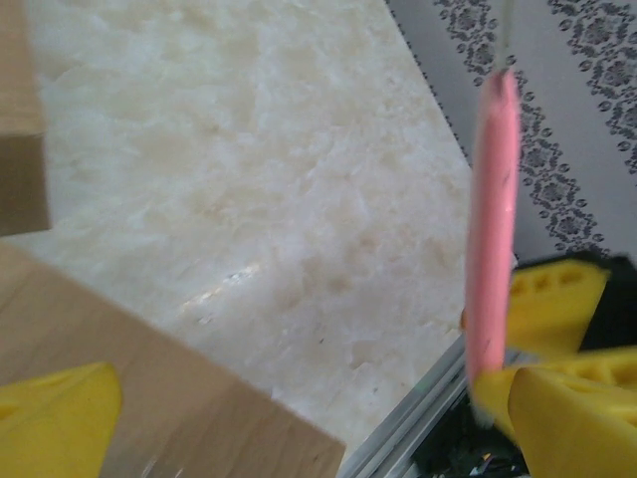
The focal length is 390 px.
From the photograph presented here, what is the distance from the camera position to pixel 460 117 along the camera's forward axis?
2.176 ft

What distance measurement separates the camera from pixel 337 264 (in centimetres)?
44.4

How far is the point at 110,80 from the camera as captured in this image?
357mm

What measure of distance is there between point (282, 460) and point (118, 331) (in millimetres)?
100

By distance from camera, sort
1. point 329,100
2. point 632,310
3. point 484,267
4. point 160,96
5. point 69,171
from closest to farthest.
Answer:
1. point 484,267
2. point 632,310
3. point 69,171
4. point 160,96
5. point 329,100

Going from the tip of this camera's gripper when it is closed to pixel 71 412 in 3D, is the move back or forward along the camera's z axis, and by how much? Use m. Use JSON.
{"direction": "back", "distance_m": 0.017}

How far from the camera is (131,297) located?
32.4cm

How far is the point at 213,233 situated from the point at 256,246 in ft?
0.148

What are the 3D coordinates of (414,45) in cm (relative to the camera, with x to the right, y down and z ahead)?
(17.6, -33.9, 66.9)

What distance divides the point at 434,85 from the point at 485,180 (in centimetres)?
63.1

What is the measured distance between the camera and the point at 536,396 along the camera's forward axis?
84mm

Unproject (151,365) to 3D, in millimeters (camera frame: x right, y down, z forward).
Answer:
(-70, 54, 171)

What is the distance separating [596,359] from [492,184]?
3.31 inches

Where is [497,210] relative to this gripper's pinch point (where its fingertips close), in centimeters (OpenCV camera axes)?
(5.6, -4.4, 2.7)

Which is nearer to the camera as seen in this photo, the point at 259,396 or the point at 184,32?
the point at 259,396

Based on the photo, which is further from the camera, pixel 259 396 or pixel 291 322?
pixel 291 322

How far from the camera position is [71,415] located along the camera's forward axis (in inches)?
3.02

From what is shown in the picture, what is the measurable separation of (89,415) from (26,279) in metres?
0.100

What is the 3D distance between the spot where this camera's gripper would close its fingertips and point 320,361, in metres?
0.322

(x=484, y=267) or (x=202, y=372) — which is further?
(x=202, y=372)

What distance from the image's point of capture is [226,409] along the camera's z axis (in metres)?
0.183

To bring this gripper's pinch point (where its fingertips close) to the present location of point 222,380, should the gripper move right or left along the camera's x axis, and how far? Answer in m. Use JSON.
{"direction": "left", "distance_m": 0.043}

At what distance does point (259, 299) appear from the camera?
0.384 m

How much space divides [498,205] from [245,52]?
0.408 m

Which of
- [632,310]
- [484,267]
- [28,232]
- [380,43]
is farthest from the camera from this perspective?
[380,43]

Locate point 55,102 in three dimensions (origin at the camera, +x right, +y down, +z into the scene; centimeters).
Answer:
(-21.7, -11.9, 32.8)

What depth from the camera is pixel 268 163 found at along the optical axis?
426 mm
